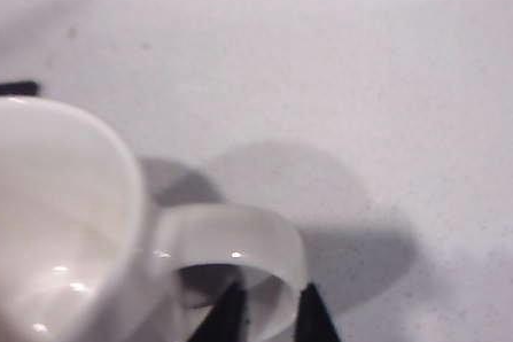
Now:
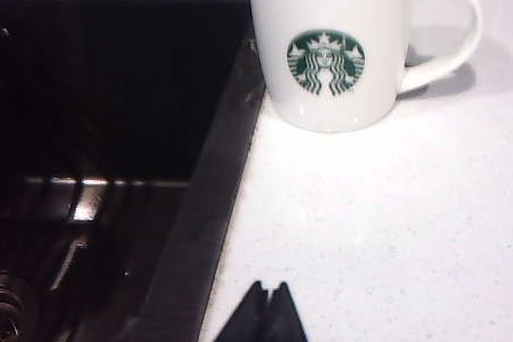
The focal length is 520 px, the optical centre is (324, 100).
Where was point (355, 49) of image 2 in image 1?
out of view
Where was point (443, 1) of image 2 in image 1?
[274, 78]
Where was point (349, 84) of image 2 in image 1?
out of view
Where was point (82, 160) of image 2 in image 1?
out of view
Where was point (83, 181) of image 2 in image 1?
out of view
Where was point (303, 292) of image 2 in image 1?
out of view
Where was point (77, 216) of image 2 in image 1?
out of view
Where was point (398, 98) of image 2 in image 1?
out of view
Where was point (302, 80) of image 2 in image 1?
out of view
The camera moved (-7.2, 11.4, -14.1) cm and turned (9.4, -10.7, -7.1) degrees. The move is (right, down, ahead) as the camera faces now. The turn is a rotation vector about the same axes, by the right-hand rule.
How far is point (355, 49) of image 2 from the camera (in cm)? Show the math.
Match in image 1: out of view, so can't triangulate
Depth ≈ 25.3 cm
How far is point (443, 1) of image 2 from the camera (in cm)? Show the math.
Match in image 1: (274, 78)
Lens distortion: small
Corrected for the turn = (274, 78) rotated by (-9.4, 10.7, 7.1) degrees = (369, 164)
Disparity in y = 164 − 1 = 163 px
Pixels from centre = 164 − 100 = 64 px
Depth = (focal length × move down − pixels from centre × move ahead) / disparity = (520 × 11.4 − 64 × (-14.1)) / 163 = (5928 − (-902.4)) / 163 = 6830.4 / 163 = 41.9 cm
